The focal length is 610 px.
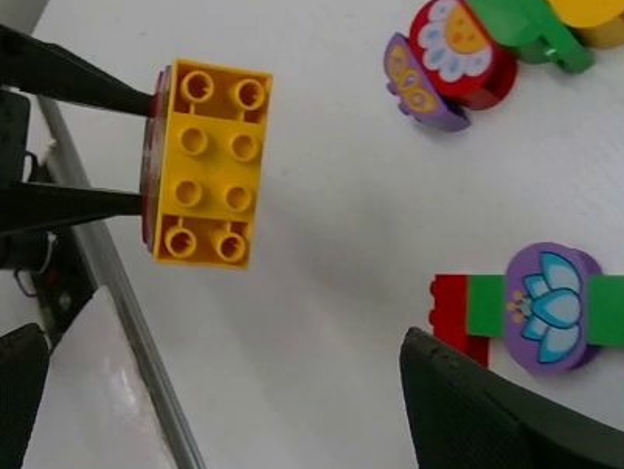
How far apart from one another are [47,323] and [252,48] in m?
0.382

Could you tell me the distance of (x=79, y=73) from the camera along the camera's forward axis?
221 mm

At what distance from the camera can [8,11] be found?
0.775 meters

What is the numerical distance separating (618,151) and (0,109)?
292 millimetres

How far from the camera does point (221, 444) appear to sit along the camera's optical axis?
0.471 meters

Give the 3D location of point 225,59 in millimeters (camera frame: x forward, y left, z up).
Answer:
(516, 73, 147)

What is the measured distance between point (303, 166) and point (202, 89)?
262mm

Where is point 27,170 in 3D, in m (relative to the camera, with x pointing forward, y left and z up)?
(0.714, 0.347, 0.079)

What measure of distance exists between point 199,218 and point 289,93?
0.949ft

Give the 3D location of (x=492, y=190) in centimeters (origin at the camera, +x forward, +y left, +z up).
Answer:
(36.0, -10.2, 2.5)

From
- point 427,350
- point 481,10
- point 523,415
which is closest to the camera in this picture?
point 523,415

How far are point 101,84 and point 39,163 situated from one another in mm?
535

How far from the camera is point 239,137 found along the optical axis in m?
0.193

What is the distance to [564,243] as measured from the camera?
0.333 metres

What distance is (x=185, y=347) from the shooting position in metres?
0.510

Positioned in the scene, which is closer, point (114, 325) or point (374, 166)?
point (374, 166)

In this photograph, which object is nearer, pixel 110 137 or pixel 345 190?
pixel 345 190

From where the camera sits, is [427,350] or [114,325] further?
[114,325]

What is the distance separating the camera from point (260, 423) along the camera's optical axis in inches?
17.62

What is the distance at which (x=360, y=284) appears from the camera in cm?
40.7

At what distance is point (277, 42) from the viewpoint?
48.1 centimetres

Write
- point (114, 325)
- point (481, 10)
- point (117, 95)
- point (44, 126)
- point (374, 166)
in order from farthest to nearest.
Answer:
point (44, 126)
point (114, 325)
point (374, 166)
point (481, 10)
point (117, 95)

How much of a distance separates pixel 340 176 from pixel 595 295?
188 mm
